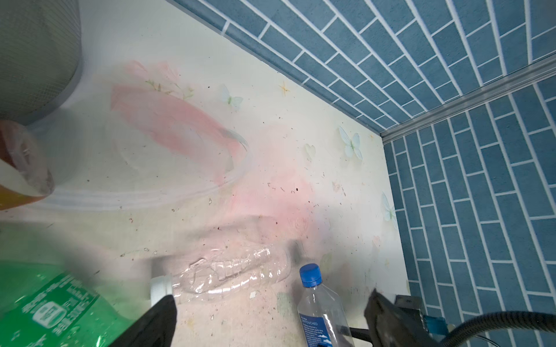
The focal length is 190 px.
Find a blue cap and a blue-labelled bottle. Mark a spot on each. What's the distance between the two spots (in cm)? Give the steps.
Blue cap: at (309, 271), depth ~ 28.2 cm
Blue-labelled bottle: at (319, 307), depth ~ 27.0 cm
Offset in the image plane ~ 4.3 cm
Depth offset = 28.2 - 27.0 = 1.2 cm
Total distance = sqrt(offset in the image plane**2 + depth offset**2) = sqrt(4.3**2 + 1.2**2) = 4.5 cm
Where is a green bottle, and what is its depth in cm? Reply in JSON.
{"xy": [53, 313], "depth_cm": 12.8}
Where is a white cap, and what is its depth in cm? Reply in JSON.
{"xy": [161, 283], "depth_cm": 20.1}
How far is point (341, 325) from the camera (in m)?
0.271
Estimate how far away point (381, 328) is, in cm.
8.4
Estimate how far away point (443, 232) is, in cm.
58.4
